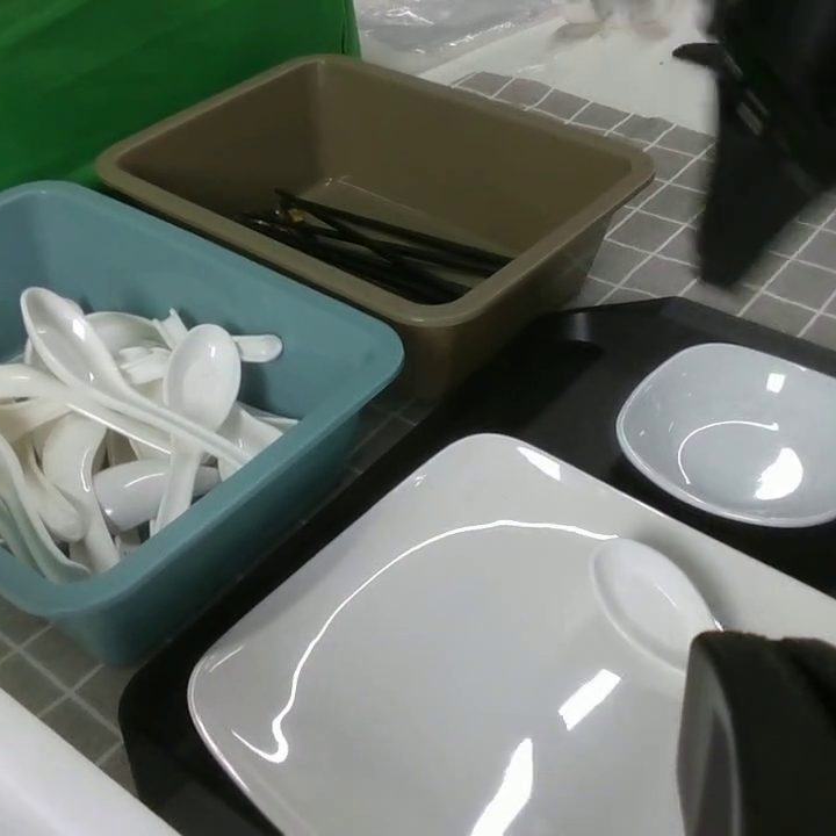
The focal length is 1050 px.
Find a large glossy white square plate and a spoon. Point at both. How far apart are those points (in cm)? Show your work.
Large glossy white square plate: at (425, 698), depth: about 46.3 cm
Spoon: at (657, 607), depth: about 46.9 cm
Difference across the image: about 11.1 cm
Depth difference = 46.9 - 46.3 = 0.6 cm
Straight-line distance = sqrt(difference across the image^2 + depth difference^2) = sqrt(11.1^2 + 0.6^2) = 11.1 cm
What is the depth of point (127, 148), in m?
0.69
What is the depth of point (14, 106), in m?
0.64
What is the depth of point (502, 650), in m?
0.48
